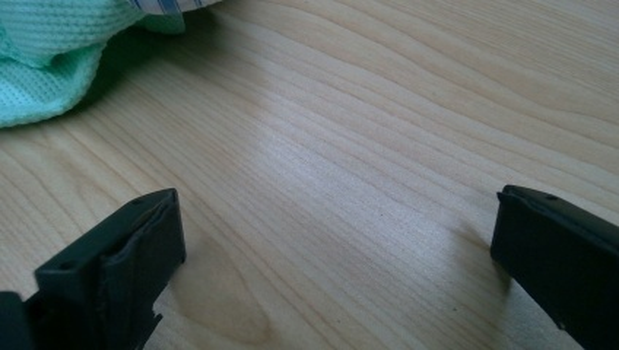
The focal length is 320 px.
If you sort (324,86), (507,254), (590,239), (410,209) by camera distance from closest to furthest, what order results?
(590,239) → (507,254) → (410,209) → (324,86)

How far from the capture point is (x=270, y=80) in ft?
0.416

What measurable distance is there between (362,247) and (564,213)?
0.050 meters

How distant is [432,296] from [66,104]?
140 mm

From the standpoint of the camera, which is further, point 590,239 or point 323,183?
point 323,183

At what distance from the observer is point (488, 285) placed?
0.091m

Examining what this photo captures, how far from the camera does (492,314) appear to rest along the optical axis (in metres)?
0.088

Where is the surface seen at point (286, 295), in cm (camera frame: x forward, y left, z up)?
(9.0, 0.6, -3.4)

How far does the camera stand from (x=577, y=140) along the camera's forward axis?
113 millimetres

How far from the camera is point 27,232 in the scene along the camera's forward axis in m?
0.099

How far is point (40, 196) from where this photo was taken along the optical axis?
104 mm

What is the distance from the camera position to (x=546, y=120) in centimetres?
11.7

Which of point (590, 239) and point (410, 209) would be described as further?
point (410, 209)

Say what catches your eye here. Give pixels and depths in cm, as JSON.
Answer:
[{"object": "green cloth", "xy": [44, 50], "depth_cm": 11.2}]

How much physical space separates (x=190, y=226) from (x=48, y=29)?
0.273 ft

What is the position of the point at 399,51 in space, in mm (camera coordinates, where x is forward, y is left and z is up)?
(134, -38, 52)

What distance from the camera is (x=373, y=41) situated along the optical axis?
0.137m
